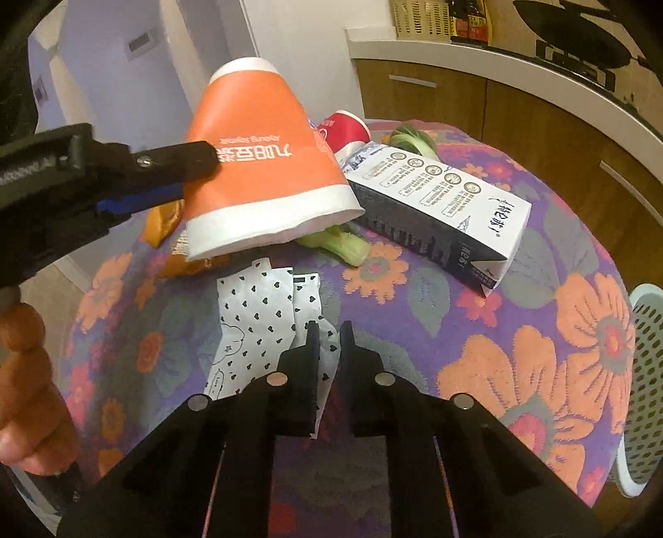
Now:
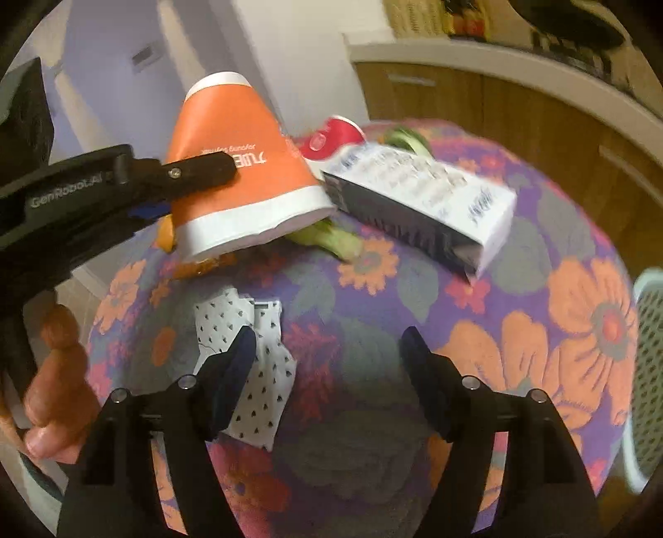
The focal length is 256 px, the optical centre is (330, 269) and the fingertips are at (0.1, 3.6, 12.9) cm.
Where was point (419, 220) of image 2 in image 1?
[436, 229]
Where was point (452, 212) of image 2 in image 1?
[472, 222]
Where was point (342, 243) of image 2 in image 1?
[351, 247]
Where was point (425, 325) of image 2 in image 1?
[437, 339]
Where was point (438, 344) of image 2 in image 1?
[450, 359]
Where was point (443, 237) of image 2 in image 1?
[461, 247]
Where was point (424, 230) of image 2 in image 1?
[440, 239]
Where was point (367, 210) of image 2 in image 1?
[376, 214]
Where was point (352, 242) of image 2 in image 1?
[363, 247]
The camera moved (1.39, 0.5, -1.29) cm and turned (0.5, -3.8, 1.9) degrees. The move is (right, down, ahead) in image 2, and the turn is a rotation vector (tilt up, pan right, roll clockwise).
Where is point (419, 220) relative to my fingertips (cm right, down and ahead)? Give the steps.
In image 1: (436, 229)
Lens distortion: small
Corrected for the turn = (436, 229) rotated by (-0.5, 3.8, -1.9) degrees = (455, 226)
Parallax in x = 455 - 419 = 36 px
Pixels from centre = 455 - 330 = 125 px
Depth = (focal length * move right - pixels from centre * move ahead) / parallax = (256 * 1.39 - 125 * (-1.29)) / 36 = (355.84 - (-161.25)) / 36 = 517.09 / 36 = 14.4 cm
Right of the camera: about 5.3 cm
Down from the camera: about -2.9 cm
Offset = (right, down, depth) - fingertips = (5.3, -2.9, 14.4) - (0.1, 3.6, 12.9) = (5.2, -6.5, 1.5) cm
Between the fingers? no
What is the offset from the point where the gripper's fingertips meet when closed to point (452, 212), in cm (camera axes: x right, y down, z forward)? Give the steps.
In image 1: (472, 222)
Lens distortion: too large to triangulate
Depth by eye: about 12.4 cm
Right of the camera: about 6.6 cm
Down from the camera: about -3.0 cm
Offset = (right, down, depth) - fingertips = (6.6, -3.0, 12.4) - (0.1, 3.6, 12.9) = (6.5, -6.6, -0.5) cm
Between the fingers? no
